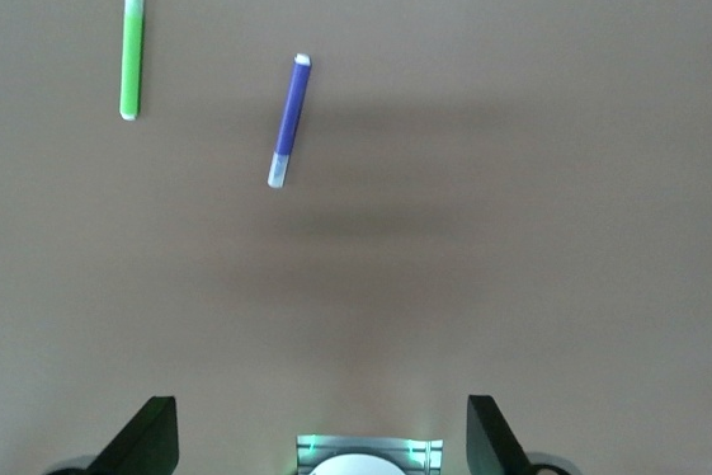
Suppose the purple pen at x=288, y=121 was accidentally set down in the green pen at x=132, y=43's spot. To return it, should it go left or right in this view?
right
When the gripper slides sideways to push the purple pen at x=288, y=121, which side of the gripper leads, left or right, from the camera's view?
left
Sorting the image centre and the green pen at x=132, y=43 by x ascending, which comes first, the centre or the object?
the object
